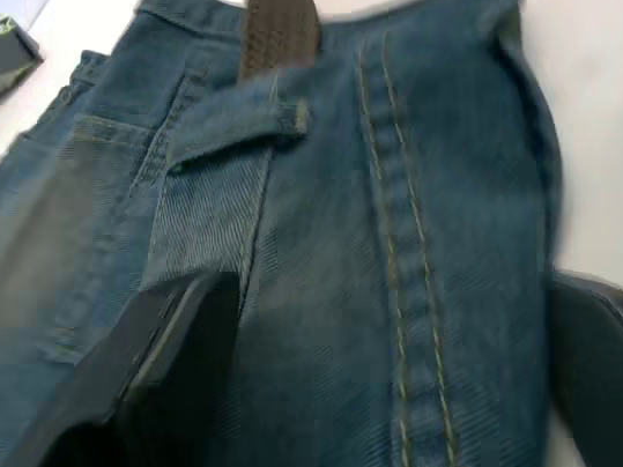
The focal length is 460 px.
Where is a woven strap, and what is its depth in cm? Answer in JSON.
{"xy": [280, 28], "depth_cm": 14.1}
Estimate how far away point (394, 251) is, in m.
0.091
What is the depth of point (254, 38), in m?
0.141
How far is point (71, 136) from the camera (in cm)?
15.2
